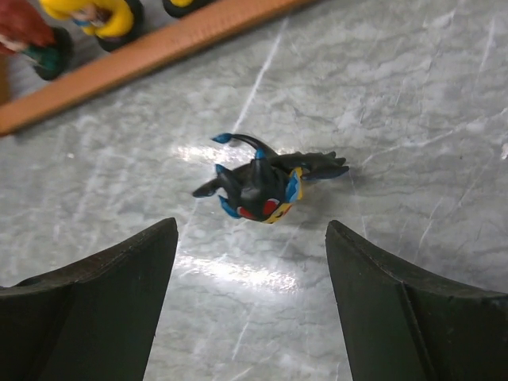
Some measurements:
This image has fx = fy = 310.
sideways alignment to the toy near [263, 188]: right by 0.7 cm
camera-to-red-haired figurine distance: 22.6 cm
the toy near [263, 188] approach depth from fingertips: 2.7 cm
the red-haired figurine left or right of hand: left
